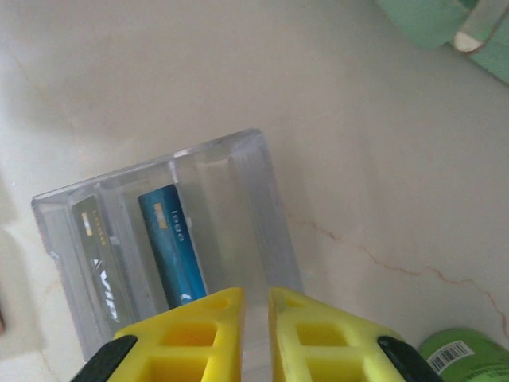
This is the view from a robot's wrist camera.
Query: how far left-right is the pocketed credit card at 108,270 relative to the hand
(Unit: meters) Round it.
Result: left by 0.06 m
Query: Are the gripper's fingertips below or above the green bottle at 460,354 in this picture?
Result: above
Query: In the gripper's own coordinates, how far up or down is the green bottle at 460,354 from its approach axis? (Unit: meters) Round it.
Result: down by 0.06 m
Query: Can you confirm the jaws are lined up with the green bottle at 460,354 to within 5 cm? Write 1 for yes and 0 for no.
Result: 0
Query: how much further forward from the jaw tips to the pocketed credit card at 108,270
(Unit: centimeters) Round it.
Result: roughly 4 cm
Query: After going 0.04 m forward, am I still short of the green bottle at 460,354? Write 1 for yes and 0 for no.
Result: 0
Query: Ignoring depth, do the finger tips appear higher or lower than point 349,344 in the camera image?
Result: higher
